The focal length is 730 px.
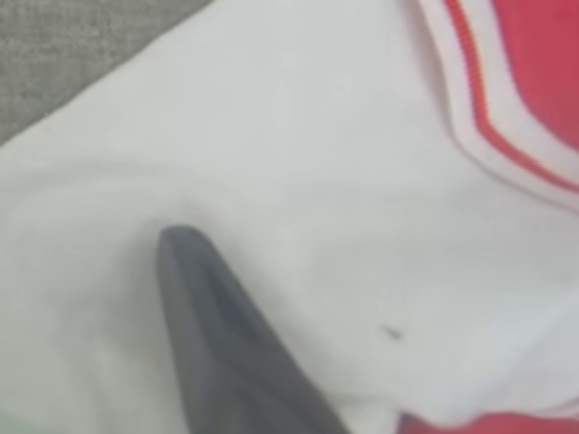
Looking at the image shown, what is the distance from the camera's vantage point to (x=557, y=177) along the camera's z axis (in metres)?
0.161

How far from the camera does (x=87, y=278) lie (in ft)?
0.370

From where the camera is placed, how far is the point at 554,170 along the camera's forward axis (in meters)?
0.163

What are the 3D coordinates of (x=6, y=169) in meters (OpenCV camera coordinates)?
(-0.044, -0.008, 0.109)

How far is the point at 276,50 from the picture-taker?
0.136 meters

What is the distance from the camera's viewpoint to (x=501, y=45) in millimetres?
157

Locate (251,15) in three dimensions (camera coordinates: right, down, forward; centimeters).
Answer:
(-0.7, -3.6, 13.3)

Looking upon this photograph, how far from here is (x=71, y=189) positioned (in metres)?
0.113

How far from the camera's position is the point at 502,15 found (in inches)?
6.18

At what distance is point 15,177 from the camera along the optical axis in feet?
0.361

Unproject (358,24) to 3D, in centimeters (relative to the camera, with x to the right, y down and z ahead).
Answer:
(1.2, -3.6, 14.4)

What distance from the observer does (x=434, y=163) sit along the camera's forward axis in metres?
0.152
